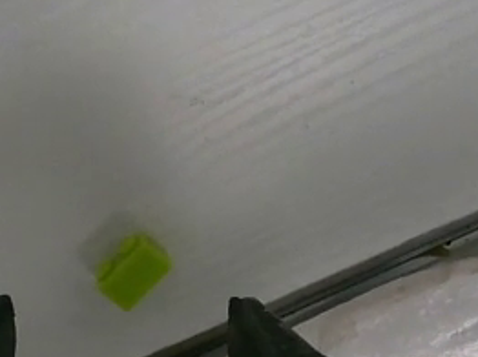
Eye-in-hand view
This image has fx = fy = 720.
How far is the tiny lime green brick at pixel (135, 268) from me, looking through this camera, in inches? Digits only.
6.5
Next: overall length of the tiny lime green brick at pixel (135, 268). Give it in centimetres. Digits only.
1.7
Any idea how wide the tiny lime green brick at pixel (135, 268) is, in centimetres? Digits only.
1.2
